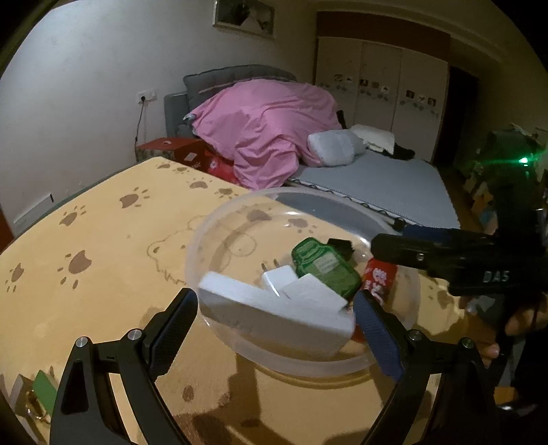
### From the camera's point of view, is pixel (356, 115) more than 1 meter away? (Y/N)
Y

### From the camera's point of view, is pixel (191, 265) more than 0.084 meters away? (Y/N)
Y

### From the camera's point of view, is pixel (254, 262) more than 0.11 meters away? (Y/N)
Y

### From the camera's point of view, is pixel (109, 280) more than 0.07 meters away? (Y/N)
Y

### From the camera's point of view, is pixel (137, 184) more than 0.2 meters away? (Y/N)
Y

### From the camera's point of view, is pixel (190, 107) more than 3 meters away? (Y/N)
N

